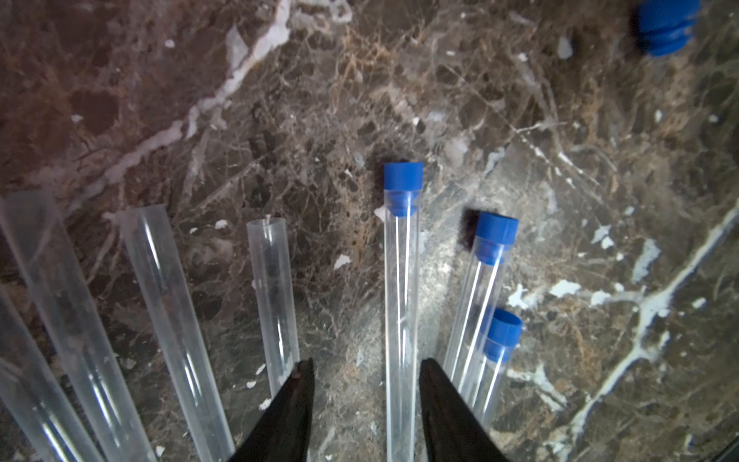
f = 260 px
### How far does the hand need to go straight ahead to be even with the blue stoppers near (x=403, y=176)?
3 cm

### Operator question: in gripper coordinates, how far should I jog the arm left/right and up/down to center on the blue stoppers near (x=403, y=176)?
2 cm right / 6 cm up

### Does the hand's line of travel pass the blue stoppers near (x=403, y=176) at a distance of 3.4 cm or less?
no

